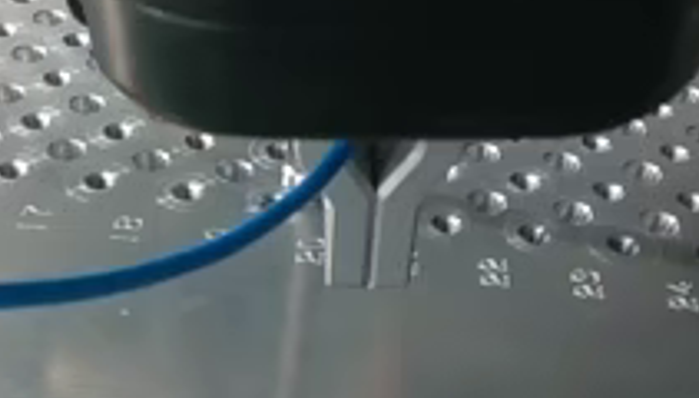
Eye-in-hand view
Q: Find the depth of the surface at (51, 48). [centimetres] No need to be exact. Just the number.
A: 27
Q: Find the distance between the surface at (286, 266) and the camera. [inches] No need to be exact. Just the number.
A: 8
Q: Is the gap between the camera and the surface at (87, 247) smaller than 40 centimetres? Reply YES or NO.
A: YES
